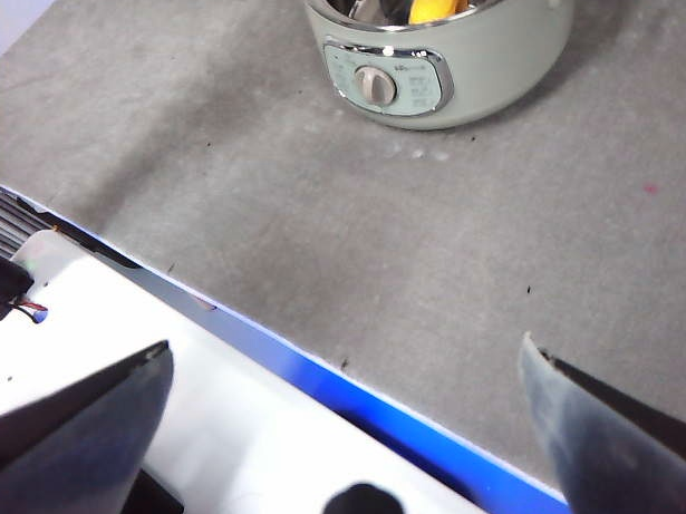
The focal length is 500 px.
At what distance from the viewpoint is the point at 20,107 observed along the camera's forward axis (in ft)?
2.36

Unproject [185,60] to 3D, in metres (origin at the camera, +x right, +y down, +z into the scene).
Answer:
(-0.204, -0.255, 0.661)

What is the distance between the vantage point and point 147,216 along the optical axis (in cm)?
55.6

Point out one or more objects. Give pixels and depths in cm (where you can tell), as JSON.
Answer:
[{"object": "yellow corn", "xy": [436, 3]}, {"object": "pot", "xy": [436, 57], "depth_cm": 39.5}]

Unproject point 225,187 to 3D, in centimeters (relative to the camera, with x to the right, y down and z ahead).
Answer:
(-12.6, -7.4, 54.4)

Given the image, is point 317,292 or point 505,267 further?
point 317,292

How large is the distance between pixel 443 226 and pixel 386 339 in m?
0.11

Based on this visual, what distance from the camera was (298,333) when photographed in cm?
44.3

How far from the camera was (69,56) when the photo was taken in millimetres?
741

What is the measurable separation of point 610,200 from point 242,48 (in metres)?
0.47

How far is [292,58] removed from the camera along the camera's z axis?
60.5 cm

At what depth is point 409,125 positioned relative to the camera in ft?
1.56

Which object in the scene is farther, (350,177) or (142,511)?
(350,177)

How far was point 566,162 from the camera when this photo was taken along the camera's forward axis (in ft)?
1.44

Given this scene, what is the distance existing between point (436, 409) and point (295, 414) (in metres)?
0.12

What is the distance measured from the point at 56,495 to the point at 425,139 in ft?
1.51

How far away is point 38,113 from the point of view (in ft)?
2.30

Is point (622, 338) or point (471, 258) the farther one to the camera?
point (471, 258)
